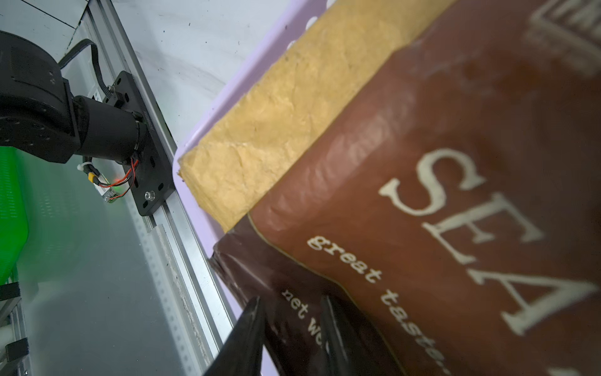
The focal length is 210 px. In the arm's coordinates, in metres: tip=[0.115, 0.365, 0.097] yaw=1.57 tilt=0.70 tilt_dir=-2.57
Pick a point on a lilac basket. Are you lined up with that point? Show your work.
Lilac basket: at (251, 69)
Where the gripper would land if lowered vertically: (293, 308)
Gap right in the image ≈ -0.028 m
Gap up in the image ≈ 0.115 m
Image right, in the arm's axes = (cos(yaw), sin(yaw)) = (cos(1.57), sin(1.57)) = (0.001, 1.000)
Image up, in the arm's axes = (-sin(yaw), cos(yaw)) = (-1.000, 0.001)
Move = gap right × image right + gap up × image up = -0.028 × (0.001, 1.000) + 0.115 × (-1.000, 0.001) = (-0.115, -0.028) m
Target = tip + move = (0.115, 0.365) + (-0.115, -0.028) = (0.000, 0.337) m
Distance to move = √((-0.115)² + (-0.028)²) = 0.118 m
Lined up (within 0.02 m)? 0.118 ≥ 0.02, so no
